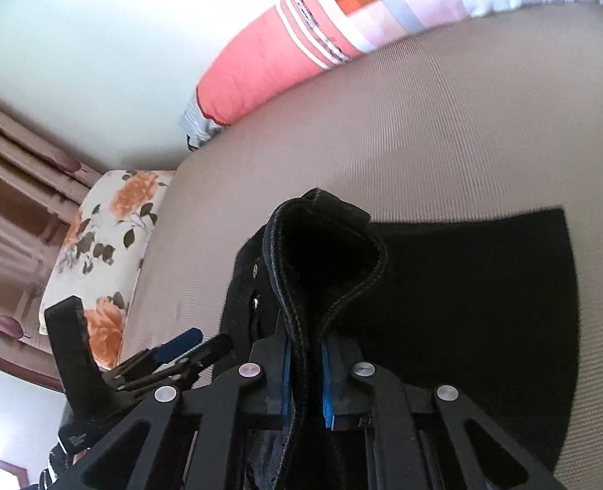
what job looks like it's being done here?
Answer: it looks like a piece of dark clothing is being handled, maybe to fold it.
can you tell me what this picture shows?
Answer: a gripper is holding up part of a black garment on a beige padded surface, with a floral cushion and a pinkish-red striped pillow behind it and another gripper at the left.
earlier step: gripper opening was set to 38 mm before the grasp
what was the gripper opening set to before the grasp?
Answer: 38 mm
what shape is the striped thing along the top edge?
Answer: long and rounded, like a tube
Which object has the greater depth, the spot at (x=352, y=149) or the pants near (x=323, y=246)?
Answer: the spot at (x=352, y=149)
